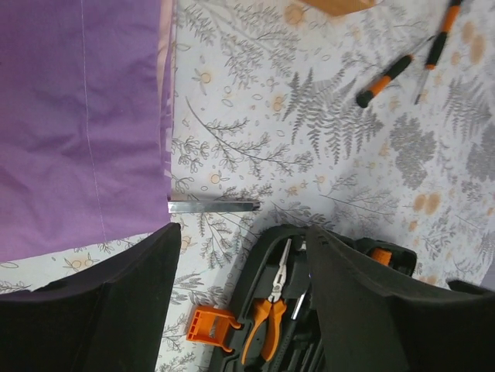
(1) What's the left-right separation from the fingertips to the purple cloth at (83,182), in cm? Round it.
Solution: My estimate is 11 centimetres left.
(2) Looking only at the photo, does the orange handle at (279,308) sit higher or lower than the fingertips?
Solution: In the photo, the orange handle at (279,308) appears lower than the fingertips.
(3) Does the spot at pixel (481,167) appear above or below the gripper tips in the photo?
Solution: The spot at pixel (481,167) appears above the gripper tips in the photo.
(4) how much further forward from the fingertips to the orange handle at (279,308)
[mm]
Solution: Approximately 33 millimetres.
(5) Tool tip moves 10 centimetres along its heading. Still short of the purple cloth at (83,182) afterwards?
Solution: No
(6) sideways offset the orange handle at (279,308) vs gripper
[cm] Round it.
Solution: Looks like 4 centimetres right.
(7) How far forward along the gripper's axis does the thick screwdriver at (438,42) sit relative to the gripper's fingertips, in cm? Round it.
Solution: Roughly 31 centimetres.
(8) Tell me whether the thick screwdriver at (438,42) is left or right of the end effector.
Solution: That's right.
